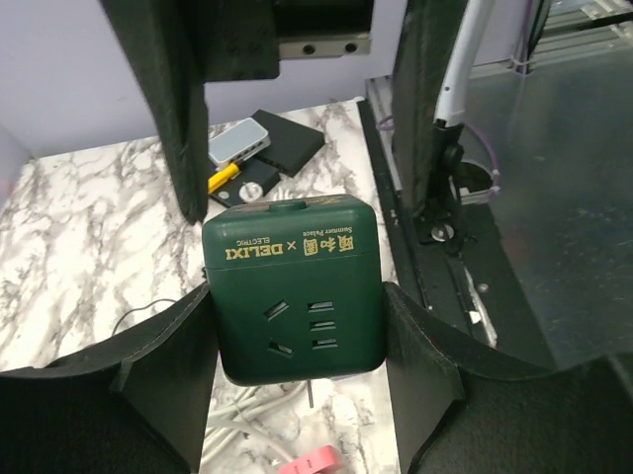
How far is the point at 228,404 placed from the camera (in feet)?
1.548

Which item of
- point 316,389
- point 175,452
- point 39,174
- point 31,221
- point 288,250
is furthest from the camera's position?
point 39,174

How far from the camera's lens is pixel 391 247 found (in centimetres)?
56.8

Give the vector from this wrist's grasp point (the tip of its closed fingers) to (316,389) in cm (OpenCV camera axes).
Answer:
(0.2, 16.0, 31.9)

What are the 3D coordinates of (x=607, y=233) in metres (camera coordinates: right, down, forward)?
(0.392, -0.011, 0.522)

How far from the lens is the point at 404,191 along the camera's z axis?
0.161 m

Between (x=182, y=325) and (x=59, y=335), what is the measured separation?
59.1 cm

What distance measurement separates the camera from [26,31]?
64.8 cm

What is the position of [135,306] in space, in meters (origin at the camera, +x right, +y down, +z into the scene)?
(-0.275, 0.097, 0.573)

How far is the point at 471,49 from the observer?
42.3cm

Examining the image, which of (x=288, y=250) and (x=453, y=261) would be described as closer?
(x=288, y=250)

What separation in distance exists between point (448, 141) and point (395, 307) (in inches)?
16.27

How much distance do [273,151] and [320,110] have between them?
15.7 cm

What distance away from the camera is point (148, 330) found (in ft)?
0.312

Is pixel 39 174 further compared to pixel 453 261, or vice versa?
pixel 39 174

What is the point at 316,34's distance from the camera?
0.592ft

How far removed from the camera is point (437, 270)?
0.535m

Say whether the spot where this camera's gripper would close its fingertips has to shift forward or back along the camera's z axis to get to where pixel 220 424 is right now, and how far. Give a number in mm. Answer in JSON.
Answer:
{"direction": "forward", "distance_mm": 293}

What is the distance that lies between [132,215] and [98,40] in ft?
1.019

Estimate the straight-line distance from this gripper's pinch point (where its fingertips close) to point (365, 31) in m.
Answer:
0.127

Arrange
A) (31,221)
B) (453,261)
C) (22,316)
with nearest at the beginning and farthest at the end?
(453,261)
(22,316)
(31,221)

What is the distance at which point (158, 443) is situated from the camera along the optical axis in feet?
0.283

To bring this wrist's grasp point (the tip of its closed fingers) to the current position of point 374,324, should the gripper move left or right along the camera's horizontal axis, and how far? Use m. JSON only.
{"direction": "right", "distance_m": 0.025}

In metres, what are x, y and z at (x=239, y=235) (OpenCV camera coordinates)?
(-0.024, -0.002, 0.119)

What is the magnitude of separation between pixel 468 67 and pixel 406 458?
443 mm

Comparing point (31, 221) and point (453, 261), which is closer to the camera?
point (453, 261)

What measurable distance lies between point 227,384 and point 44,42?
663 mm
